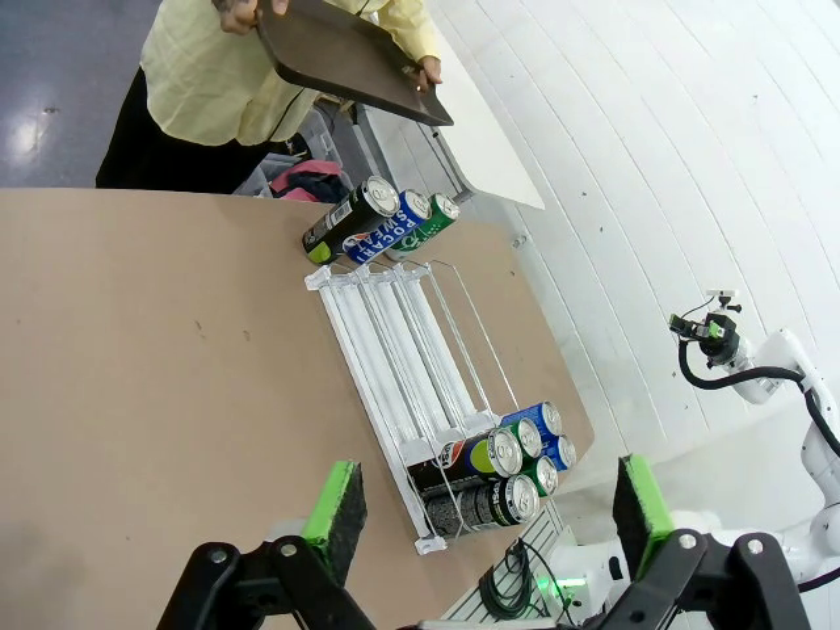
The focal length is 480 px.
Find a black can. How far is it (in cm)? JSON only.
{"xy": [488, 456], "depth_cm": 49.1}
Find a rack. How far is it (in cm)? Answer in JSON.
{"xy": [421, 403], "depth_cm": 65.6}
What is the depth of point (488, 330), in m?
0.90
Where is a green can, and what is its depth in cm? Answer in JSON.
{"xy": [444, 209], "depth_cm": 67.7}
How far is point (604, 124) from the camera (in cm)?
181.3
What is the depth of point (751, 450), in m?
1.52
